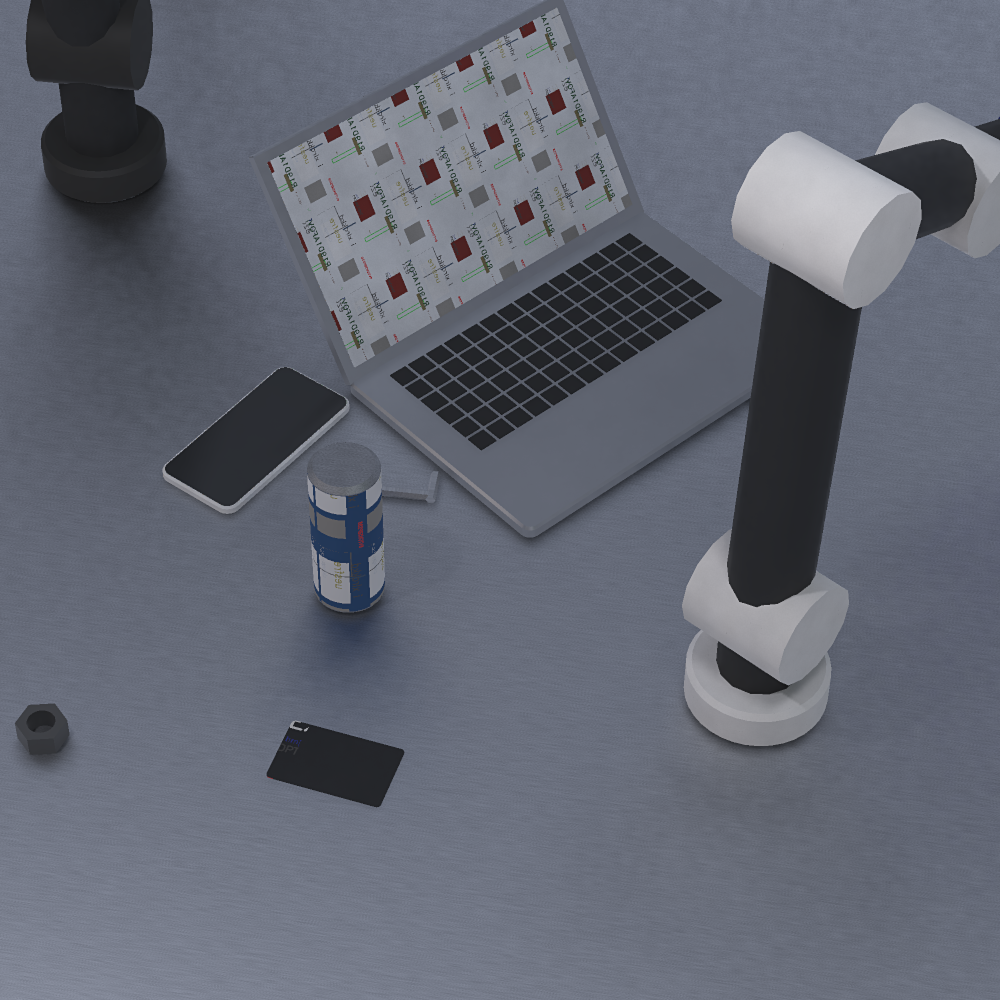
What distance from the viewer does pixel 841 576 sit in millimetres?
2113

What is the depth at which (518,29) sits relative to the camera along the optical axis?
2.300 meters

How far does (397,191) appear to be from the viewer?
7.371 feet

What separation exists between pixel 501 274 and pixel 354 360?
0.513ft

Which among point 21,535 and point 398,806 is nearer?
point 398,806

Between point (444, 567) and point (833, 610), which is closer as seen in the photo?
point (833, 610)

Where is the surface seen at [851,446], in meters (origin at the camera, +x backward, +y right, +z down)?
(-2.208, 0.277, -0.042)

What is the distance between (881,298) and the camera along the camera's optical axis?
232.7 centimetres

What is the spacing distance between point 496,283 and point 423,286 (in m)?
0.071

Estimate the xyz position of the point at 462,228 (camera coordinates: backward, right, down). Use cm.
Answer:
(-228.3, -3.1, -22.1)

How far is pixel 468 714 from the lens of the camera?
2018mm

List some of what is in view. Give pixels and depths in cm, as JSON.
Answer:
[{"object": "phone", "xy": [255, 440], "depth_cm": 219.6}, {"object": "laptop", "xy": [508, 275], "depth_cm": 231.1}]

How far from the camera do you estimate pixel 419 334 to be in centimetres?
226.8

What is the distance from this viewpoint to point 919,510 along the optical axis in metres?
2.161

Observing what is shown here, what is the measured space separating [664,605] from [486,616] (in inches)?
5.24

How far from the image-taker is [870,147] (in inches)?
96.95

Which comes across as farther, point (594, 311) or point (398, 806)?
point (594, 311)

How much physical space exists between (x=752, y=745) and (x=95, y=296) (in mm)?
699
